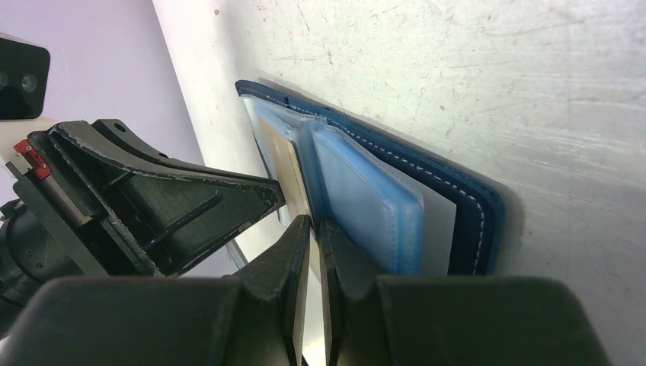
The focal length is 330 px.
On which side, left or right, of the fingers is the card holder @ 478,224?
My answer: right.

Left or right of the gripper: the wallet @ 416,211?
The answer is right.

